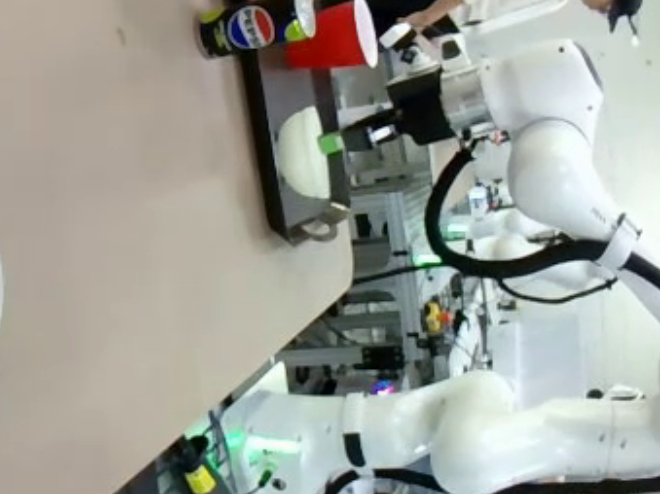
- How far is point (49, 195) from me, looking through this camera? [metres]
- 0.515 metres
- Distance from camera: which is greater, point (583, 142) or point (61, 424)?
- point (583, 142)
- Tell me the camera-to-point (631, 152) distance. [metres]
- 4.413 metres
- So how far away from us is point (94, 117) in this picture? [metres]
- 0.579 metres
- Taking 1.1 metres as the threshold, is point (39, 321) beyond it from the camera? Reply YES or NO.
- NO
